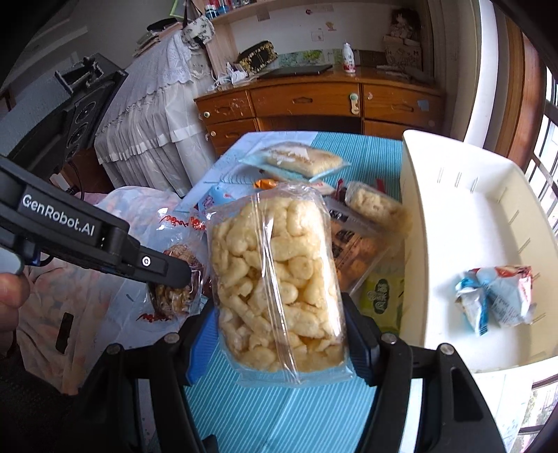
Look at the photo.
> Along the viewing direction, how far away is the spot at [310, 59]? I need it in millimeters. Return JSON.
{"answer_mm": 940}
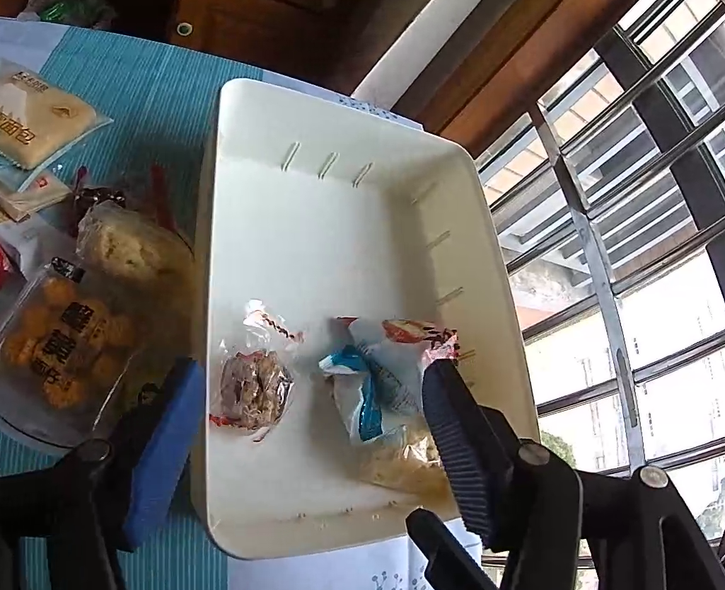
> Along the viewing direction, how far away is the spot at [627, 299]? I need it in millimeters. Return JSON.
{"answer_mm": 493}
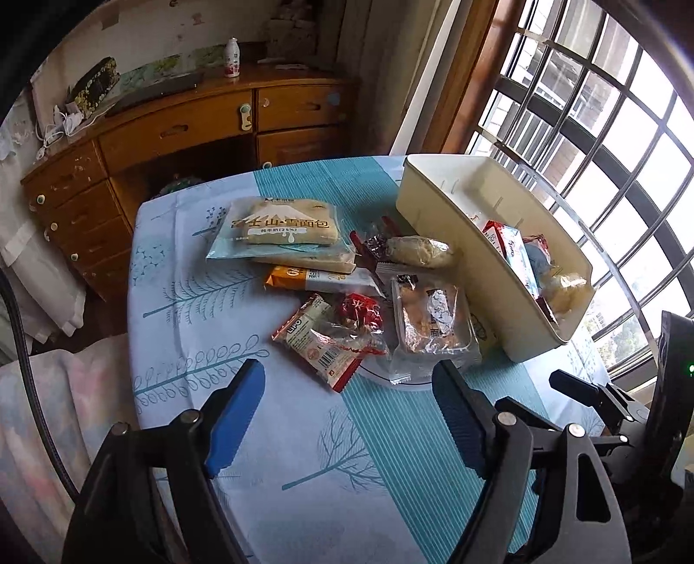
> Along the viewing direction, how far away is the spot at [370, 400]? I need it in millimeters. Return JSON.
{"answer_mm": 239}
